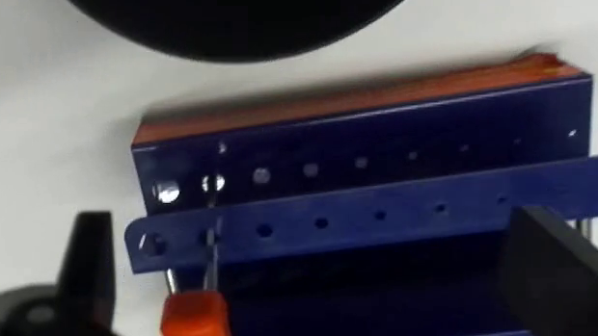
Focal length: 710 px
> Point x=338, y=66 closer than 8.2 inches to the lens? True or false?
False.
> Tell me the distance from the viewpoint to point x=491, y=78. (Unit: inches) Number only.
12.3
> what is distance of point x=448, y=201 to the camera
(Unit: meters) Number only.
0.262
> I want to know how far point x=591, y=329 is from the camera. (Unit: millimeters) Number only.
127
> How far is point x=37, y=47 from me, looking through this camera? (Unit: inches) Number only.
12.7
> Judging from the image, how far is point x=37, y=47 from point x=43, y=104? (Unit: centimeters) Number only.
2.7
